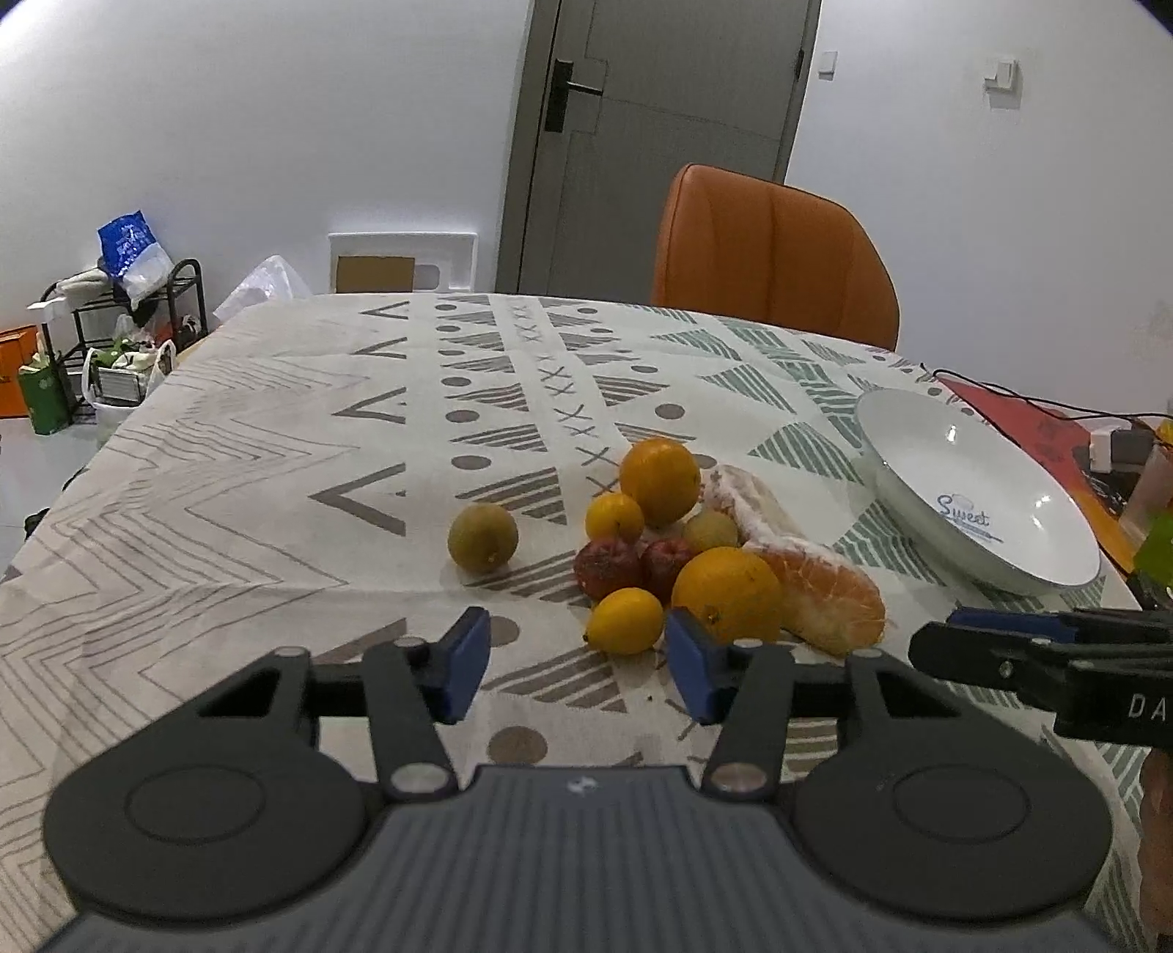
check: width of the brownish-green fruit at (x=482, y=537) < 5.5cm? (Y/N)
Y
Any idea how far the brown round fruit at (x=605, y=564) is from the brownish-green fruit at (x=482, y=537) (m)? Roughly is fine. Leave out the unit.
0.05
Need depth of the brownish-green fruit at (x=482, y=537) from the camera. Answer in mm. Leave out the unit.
204
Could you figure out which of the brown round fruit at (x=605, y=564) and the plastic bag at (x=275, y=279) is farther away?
plastic bag
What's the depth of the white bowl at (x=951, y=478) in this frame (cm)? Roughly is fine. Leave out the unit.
33
